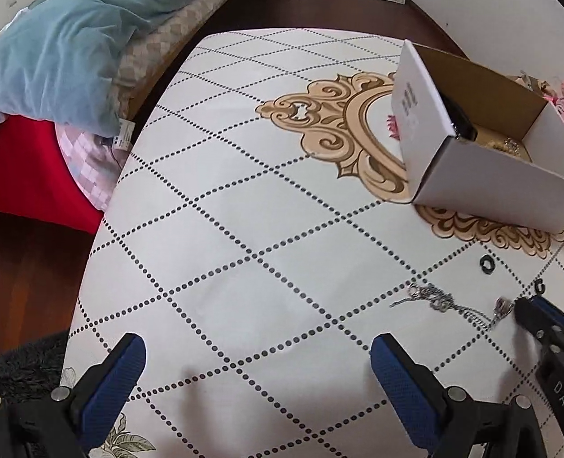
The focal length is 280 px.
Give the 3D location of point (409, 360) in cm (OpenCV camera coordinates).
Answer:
(4.9, 4.7, 8.6)

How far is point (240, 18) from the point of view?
1.325 meters

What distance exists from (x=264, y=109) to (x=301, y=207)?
4.26 inches

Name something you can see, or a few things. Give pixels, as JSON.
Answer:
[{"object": "blue duvet", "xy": [66, 49]}]

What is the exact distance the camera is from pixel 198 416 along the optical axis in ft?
0.417

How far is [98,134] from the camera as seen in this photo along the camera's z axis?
289mm

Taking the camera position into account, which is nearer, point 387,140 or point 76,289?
point 387,140

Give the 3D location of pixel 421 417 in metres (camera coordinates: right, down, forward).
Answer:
(0.046, 0.057, 0.063)

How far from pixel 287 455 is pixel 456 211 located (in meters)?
0.200

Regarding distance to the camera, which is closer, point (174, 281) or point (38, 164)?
point (174, 281)

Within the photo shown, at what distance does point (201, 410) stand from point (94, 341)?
0.298 feet

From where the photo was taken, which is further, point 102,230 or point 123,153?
point 123,153

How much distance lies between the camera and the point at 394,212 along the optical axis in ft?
0.594

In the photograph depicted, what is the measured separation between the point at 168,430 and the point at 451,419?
152mm

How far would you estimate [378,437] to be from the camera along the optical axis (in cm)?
11.8

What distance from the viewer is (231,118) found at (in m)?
0.230

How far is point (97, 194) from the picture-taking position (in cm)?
35.4

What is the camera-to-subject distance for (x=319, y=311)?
0.154 metres
